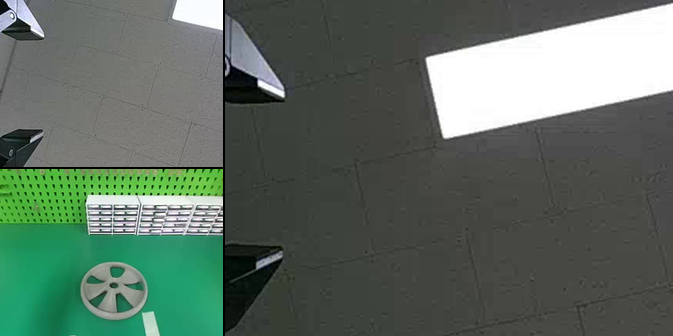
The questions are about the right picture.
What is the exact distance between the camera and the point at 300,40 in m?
1.075

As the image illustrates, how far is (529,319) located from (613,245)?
0.356 meters

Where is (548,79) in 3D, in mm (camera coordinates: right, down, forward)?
(320, -287, 1117)

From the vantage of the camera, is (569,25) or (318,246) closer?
(318,246)

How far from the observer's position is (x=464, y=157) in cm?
108.4

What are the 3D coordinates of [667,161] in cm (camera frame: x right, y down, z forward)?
(69.8, -1.9, 112.1)

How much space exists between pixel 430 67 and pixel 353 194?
484mm

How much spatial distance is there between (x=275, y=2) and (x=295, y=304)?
0.999 m

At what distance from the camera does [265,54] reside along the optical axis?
106.6 cm

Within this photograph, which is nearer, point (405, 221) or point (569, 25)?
point (405, 221)

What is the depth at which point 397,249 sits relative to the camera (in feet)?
3.459

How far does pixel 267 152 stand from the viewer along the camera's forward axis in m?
1.047

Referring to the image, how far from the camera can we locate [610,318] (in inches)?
42.59

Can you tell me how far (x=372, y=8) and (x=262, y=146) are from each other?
0.582 metres

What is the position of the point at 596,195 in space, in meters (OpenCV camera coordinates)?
(0.467, 0.090, 1.101)

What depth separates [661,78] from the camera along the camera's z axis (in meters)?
1.139

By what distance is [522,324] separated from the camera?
106.4 cm

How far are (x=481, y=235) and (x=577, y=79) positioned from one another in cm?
59.6

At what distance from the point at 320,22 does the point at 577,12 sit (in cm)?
85.0

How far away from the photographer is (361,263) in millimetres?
1045
